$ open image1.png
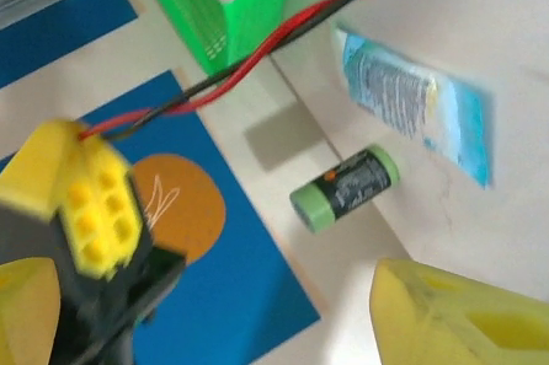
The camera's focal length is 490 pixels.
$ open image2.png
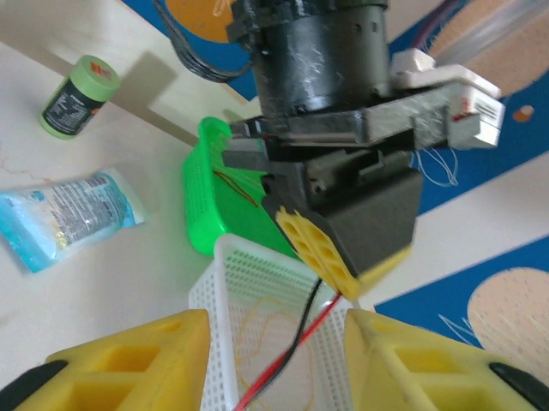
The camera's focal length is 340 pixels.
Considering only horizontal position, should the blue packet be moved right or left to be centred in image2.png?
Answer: right
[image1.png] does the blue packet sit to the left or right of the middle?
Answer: right
